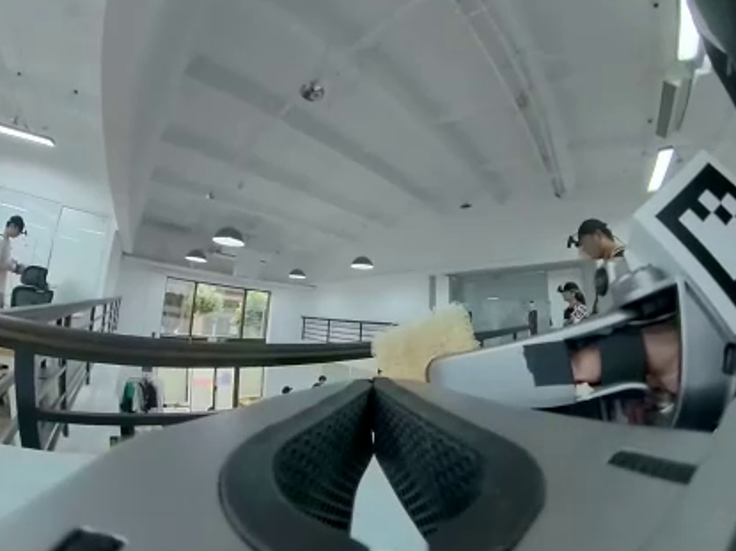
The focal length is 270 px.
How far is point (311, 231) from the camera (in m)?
6.346
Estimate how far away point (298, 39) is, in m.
2.170
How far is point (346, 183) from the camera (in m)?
4.885
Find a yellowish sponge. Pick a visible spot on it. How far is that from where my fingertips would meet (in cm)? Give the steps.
Where the fingertips would meet: at (390, 376), depth ~ 11.0 cm
Yellowish sponge: at (426, 339), depth ~ 16.4 cm
Ahead = object depth - fingertip depth = 16.4 - 11.0 = 5.4 cm
Right of the fingertips ~ 2.6 cm
Down from the fingertips ~ 0.1 cm
Distance = sqrt(ahead**2 + right**2 + down**2) = sqrt(5.4**2 + 2.6**2 + 0.1**2) = 6.0 cm
